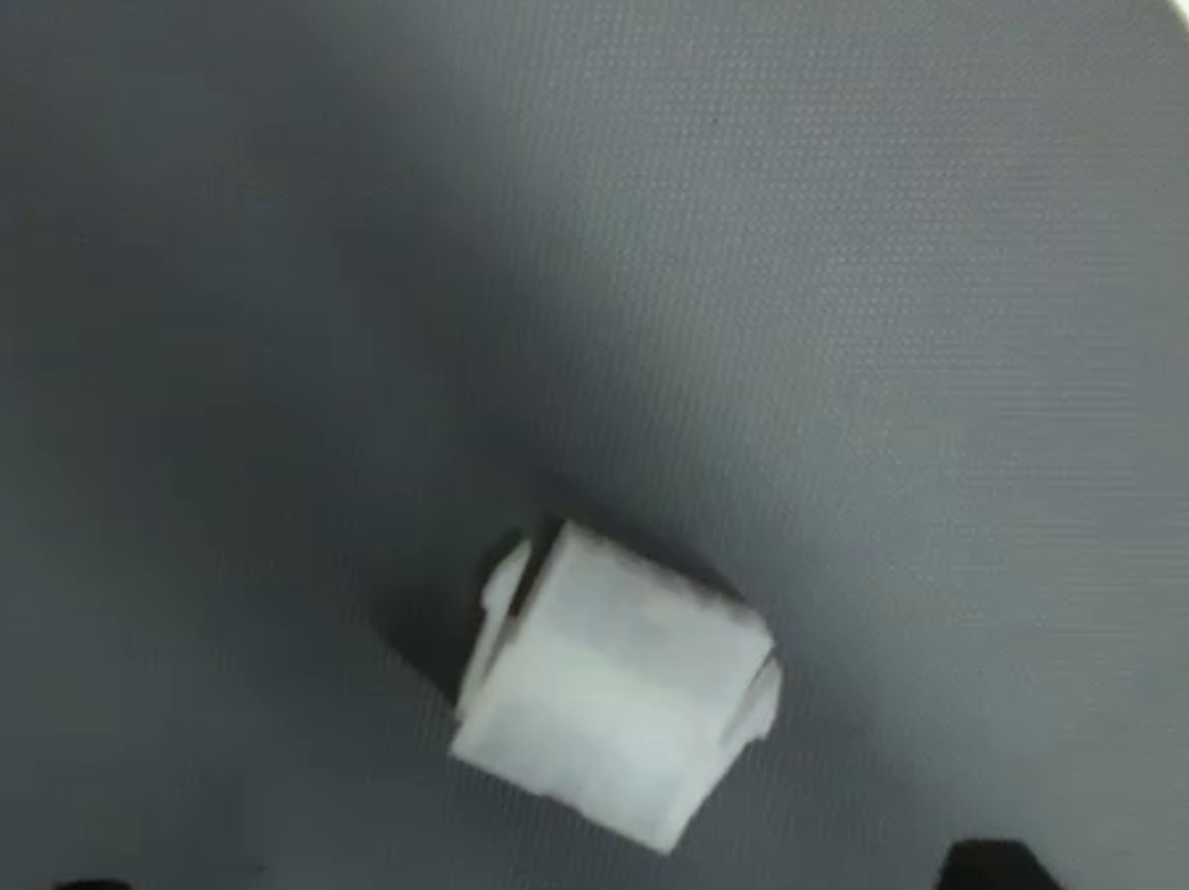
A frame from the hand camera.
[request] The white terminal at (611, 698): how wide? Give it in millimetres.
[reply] Approximately 28 millimetres.
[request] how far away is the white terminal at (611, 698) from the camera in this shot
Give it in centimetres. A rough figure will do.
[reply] Estimated at 15 centimetres.
